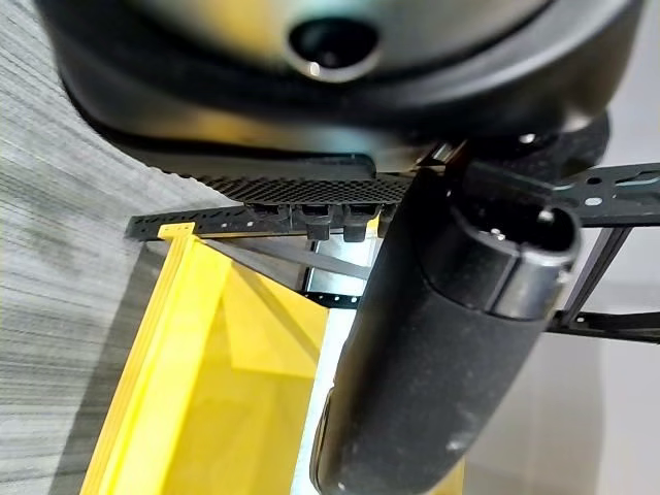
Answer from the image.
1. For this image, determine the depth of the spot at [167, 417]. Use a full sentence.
The spot at [167, 417] appears at a camera distance of 16.8 inches.
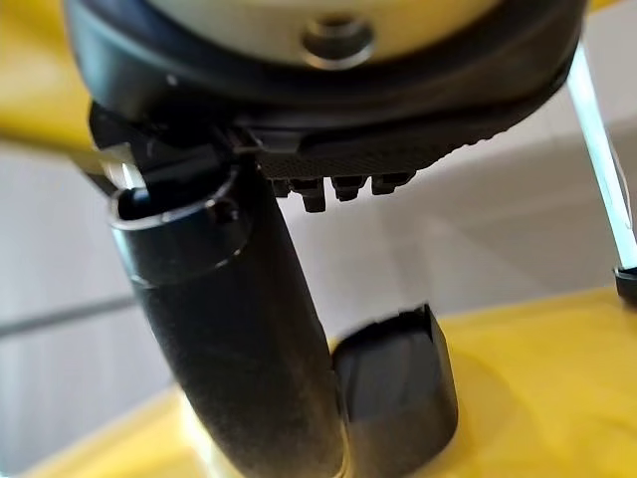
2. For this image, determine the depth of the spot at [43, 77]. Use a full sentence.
The spot at [43, 77] appears at a camera distance of 8.3 inches.
